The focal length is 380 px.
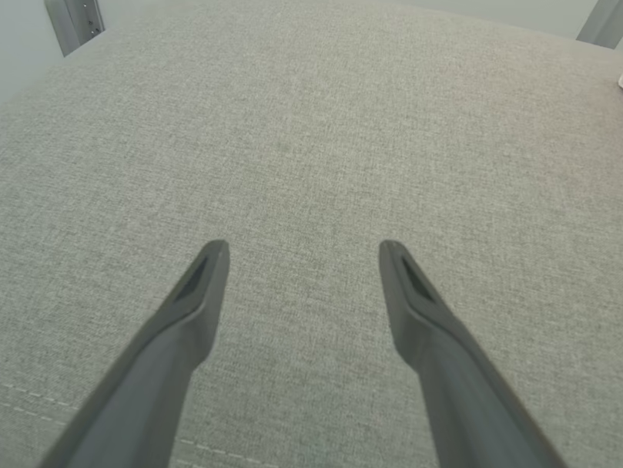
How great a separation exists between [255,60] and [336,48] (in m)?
0.067

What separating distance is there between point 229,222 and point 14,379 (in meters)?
0.108

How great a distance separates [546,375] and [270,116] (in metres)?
0.193

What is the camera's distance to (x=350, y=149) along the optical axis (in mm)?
217

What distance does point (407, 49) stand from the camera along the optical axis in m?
0.305

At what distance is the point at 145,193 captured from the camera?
18.5 centimetres

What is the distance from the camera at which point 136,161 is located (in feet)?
0.647

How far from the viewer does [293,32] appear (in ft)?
1.025

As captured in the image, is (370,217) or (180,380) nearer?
(180,380)

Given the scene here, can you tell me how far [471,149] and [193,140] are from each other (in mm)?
163

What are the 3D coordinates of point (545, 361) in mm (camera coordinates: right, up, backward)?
(97, -53, -157)

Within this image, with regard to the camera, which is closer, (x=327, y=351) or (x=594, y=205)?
(x=327, y=351)

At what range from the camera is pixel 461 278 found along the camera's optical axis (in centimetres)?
17.4

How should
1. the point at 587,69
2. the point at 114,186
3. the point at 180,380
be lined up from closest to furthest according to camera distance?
the point at 180,380 → the point at 114,186 → the point at 587,69

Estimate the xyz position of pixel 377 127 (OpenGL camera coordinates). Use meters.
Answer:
(0.041, 0.065, -0.231)

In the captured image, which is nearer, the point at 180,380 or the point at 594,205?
the point at 180,380

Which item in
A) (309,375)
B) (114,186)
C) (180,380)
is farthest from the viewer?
(114,186)

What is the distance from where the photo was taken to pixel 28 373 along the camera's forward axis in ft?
0.454

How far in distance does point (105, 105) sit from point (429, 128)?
0.204 metres

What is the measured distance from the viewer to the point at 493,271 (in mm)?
177

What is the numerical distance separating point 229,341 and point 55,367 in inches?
2.70

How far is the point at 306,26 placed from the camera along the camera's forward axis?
12.73 inches

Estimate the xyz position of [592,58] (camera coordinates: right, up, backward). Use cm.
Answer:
(25.8, 16.1, -34.4)
